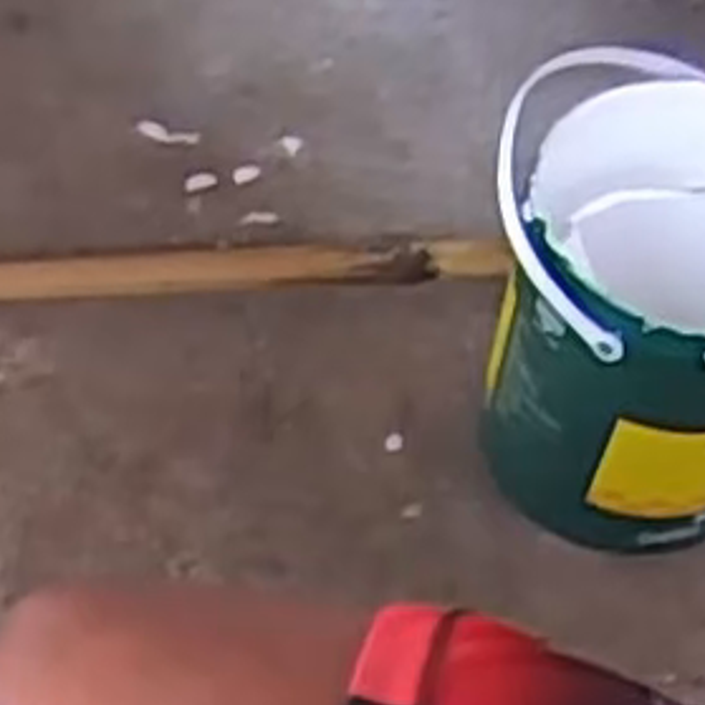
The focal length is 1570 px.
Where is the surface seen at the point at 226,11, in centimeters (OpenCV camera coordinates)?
(-9.6, -25.6, 119.4)

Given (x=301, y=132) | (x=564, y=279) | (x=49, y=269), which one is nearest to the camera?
(x=564, y=279)

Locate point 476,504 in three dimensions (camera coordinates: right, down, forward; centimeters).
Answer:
(7.3, 9.0, 93.4)

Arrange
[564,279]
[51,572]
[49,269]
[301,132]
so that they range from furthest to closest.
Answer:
[301,132] → [49,269] → [51,572] → [564,279]

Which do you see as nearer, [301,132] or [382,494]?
[382,494]

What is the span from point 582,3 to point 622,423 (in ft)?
1.559

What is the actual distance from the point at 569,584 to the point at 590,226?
22.1 cm

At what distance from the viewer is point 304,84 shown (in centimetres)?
114.9

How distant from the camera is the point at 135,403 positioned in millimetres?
950

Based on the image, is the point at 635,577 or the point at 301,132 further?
the point at 301,132

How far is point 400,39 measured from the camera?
46.61 inches

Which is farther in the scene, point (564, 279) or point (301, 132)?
point (301, 132)

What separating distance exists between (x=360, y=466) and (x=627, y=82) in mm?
277

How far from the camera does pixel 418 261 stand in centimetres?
100.2

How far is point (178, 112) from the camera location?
1102mm

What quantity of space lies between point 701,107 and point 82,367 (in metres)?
0.387

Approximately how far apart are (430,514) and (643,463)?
5.61 inches

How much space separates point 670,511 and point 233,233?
34.7 centimetres

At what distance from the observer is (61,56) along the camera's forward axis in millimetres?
1117

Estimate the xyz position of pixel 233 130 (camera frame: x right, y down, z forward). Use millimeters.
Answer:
(-84, -156, 1110)

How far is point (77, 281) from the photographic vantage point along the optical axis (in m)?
0.972

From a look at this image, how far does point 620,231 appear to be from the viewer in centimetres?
81.5

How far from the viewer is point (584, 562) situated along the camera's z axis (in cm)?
91.8
